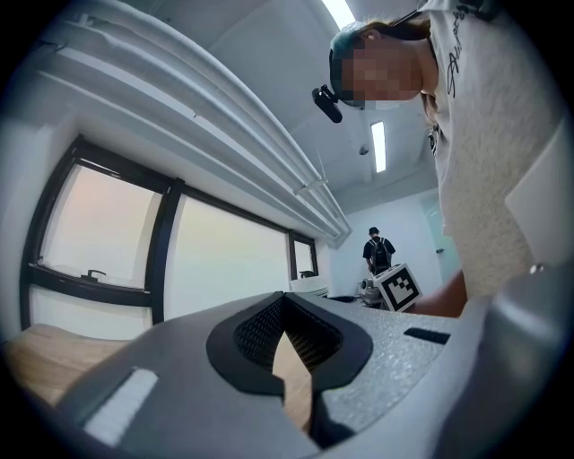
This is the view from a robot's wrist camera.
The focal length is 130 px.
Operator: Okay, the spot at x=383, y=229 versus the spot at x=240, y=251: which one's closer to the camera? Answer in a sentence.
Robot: The spot at x=240, y=251 is the nearer one.
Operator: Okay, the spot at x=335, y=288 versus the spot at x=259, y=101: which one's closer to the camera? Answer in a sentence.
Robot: The spot at x=259, y=101 is the nearer one.
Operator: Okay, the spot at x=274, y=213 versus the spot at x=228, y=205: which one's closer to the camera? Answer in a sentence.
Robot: The spot at x=228, y=205 is the nearer one.
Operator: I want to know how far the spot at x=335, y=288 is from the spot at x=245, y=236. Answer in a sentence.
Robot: I get 2.28 metres.
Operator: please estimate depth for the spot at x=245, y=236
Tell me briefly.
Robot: About 1.46 metres.
